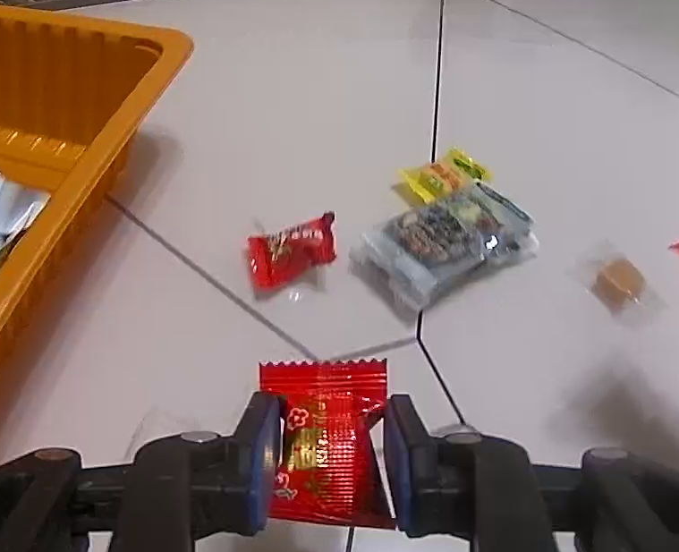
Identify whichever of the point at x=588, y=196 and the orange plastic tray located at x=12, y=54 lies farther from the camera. The point at x=588, y=196
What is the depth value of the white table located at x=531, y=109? 42.2cm
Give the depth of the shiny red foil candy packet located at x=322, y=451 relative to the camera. 14.7cm
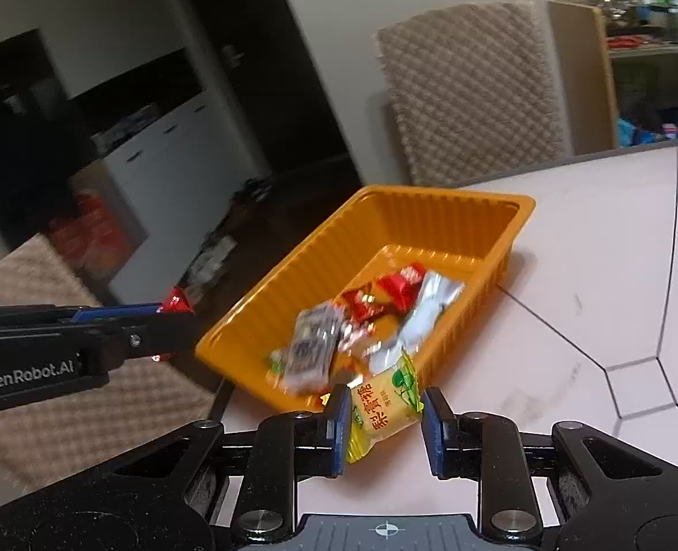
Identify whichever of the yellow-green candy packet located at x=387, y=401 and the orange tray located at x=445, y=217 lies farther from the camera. The orange tray
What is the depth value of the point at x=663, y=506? 4.6cm
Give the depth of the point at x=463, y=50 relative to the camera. 95.7cm
